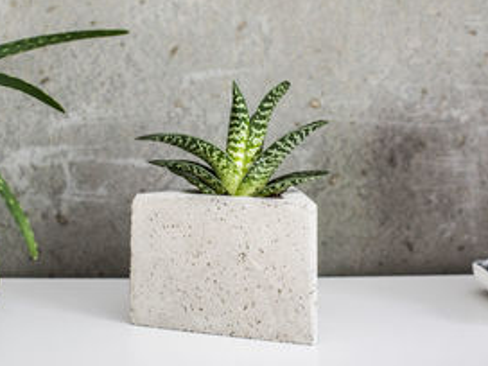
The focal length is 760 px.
Q: Measure the width of the square cement pot at [226, 264] from the image. Give it in inches.
A: 4.2
Q: Need the striped succulent plant at [241, 153]'s length. Give it in inches.
A: 4.3
Q: From this vantage point, how far off is the aloe leaf at [2, 51]? Give it in inches.
A: 17.5
Q: What distance is the square cement pot at [226, 264] from the camera at? Give it in inches.
A: 17.2
Q: distance camera the striped succulent plant at [241, 153]
Give it in inches.
A: 18.0
